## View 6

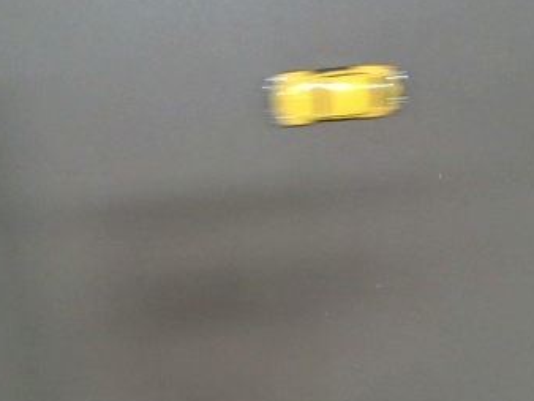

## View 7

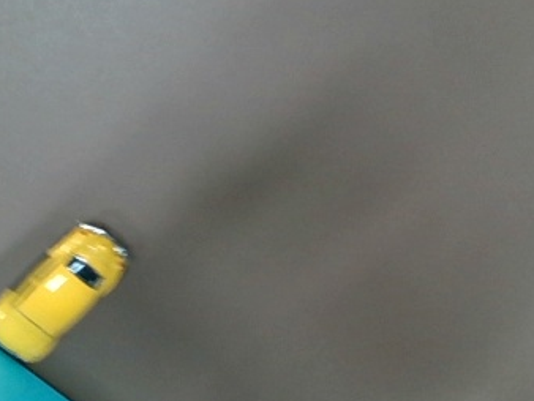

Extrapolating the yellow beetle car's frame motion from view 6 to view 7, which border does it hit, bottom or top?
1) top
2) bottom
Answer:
2
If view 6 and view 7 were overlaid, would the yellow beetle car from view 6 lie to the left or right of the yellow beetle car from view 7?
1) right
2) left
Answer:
1
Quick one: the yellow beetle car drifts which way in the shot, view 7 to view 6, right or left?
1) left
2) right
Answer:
2
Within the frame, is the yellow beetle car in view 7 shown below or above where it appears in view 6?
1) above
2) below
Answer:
2
